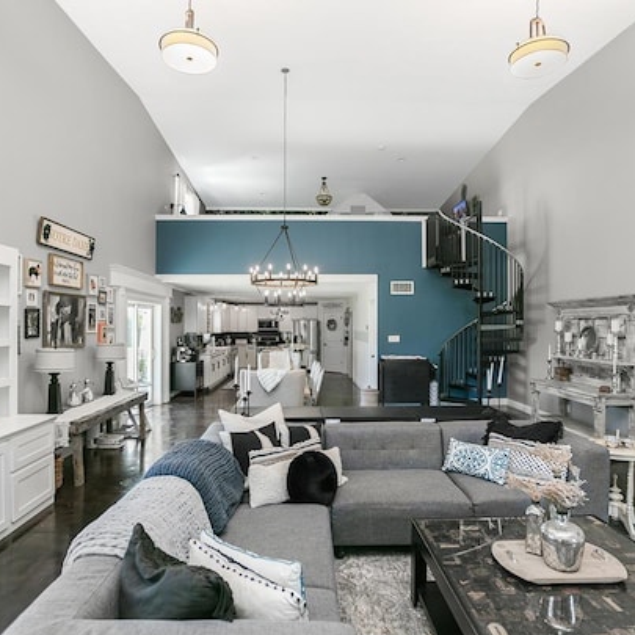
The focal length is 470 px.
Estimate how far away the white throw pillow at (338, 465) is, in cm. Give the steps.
Opposite edges: (330, 448), (346, 482)
Physical span ≈ 26.3 cm
Apparent span = √((346 − 330)² + (482 − 448)²) = 38 px
Depth = focal length × physical span ÷ apparent span = 470 × 26.3 ÷ 38 = 325.3 cm
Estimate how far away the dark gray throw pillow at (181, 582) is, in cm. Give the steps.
Opposite edges: (116, 597), (233, 597)
Physical span ≈ 32.1 cm
Apparent span = 233 − 116 = 117 px
Depth = focal length × physical span ÷ apparent span = 470 × 32.1 ÷ 117 = 128.9 cm
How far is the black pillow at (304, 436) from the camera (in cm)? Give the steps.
Opposite edges: (288, 435), (320, 435)
Physical span ≈ 22.7 cm
Apparent span = 320 − 288 = 32 px
Depth = focal length × physical span ÷ apparent span = 470 × 22.7 ÷ 32 = 333.4 cm
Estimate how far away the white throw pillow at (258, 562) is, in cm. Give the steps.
Opposite edges: (201, 531), (304, 581)
Physical span ≈ 36.6 cm
Apparent span = √((304 − 201)² + (581 − 531)²) = 114 px
Depth = focal length × physical span ÷ apparent span = 470 × 36.6 ÷ 114 = 150.9 cm
